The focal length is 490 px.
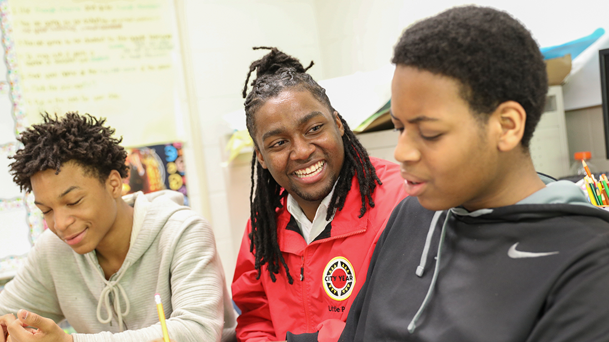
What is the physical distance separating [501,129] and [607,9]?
1010 millimetres

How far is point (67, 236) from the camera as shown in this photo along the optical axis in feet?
4.27

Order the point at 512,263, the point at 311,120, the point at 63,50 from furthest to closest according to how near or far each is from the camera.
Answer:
the point at 63,50 > the point at 311,120 > the point at 512,263

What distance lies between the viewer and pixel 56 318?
4.88ft

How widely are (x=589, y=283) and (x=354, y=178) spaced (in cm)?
71

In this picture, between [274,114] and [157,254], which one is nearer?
[274,114]

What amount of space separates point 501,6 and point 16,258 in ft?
7.95

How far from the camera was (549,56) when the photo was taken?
1.47 m

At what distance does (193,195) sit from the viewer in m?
2.67

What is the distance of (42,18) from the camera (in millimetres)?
2504

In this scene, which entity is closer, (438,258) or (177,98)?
(438,258)

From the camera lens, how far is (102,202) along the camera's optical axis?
4.41ft

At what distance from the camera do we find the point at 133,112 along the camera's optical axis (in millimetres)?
2596

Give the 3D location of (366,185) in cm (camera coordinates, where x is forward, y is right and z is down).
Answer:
(120, 15, 4)

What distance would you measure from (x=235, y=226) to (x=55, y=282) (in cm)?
127

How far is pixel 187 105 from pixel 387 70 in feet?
4.29

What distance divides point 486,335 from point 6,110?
251 centimetres

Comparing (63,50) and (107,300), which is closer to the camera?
(107,300)

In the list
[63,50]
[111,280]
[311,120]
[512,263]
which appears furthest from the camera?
[63,50]

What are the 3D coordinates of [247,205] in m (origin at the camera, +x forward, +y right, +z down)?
(2.62, -0.31, 0.19)

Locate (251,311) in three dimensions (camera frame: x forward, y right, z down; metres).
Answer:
(1.33, -0.14, 0.38)

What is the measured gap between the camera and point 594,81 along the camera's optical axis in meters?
1.45

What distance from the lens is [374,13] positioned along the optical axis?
238 cm
